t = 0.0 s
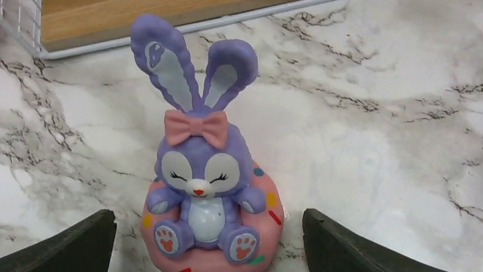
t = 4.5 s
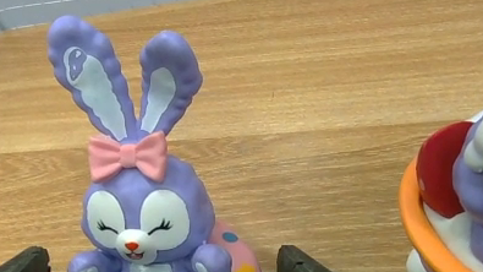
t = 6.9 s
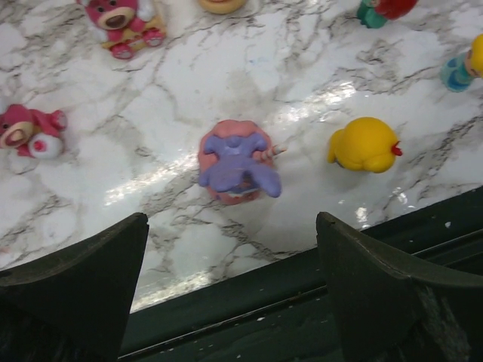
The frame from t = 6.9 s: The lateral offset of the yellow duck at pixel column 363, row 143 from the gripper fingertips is 80 mm right.
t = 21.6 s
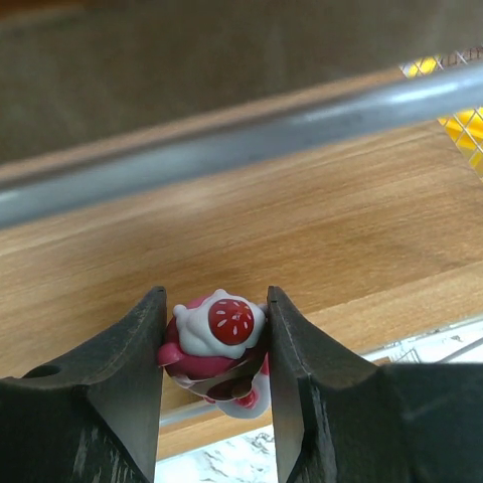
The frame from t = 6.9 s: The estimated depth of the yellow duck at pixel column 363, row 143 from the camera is 180 mm.
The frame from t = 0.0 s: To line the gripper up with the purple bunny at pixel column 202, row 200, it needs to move 1 mm left.
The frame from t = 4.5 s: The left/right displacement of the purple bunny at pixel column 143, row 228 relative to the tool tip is 4 mm left.
